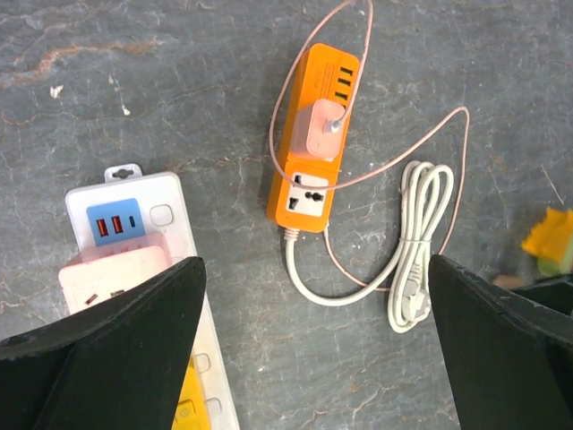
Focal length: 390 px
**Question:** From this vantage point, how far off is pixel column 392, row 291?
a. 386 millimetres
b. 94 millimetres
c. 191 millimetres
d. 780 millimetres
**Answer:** a.

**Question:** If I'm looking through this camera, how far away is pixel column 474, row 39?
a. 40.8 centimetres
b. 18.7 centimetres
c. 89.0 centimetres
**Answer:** a.

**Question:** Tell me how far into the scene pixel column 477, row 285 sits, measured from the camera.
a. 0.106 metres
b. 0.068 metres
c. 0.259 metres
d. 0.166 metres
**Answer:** a.

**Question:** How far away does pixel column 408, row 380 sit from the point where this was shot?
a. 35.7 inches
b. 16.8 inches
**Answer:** b.

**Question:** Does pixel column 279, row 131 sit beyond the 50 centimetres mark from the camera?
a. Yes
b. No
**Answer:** b.

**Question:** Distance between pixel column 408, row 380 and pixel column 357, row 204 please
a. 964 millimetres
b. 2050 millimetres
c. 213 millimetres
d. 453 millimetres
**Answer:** c.

